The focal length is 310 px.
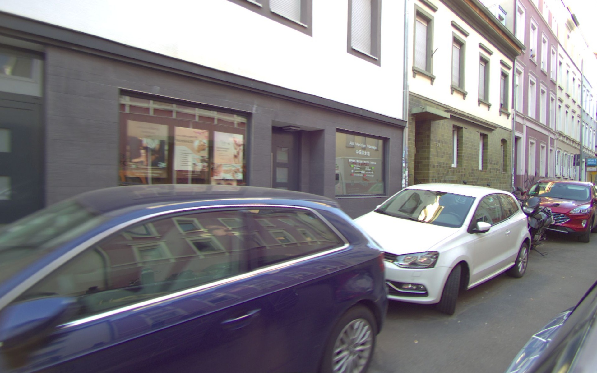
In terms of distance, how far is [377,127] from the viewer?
8.53 metres

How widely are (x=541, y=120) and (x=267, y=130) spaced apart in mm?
20599

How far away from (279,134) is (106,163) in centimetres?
366

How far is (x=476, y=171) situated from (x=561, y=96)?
55.8ft

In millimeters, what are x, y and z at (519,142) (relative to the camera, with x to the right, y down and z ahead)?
(12813, -2227, 17620)

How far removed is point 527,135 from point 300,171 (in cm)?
1671

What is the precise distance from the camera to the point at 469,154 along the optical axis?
1259 centimetres

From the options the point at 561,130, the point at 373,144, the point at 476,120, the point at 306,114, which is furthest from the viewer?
the point at 561,130

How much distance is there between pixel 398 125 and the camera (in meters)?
9.20

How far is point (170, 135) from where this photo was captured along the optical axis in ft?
17.3

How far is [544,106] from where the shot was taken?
20.1 meters

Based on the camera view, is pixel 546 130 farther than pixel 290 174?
Yes

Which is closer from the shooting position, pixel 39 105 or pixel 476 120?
pixel 39 105

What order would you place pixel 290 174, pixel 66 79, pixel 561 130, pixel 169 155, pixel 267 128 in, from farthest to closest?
pixel 561 130 → pixel 290 174 → pixel 267 128 → pixel 169 155 → pixel 66 79

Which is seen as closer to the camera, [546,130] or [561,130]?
[546,130]

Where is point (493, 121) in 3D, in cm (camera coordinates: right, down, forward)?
(903, -270, 1401)

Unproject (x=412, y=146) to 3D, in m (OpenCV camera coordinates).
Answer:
(3.72, -1.12, 9.76)

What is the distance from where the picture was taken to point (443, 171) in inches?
436

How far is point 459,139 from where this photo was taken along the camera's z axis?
40.8 feet

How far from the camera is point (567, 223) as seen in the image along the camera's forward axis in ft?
27.4

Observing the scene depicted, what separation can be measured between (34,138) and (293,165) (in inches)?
188

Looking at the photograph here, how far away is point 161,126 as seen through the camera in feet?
16.5

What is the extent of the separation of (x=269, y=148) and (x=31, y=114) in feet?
13.4
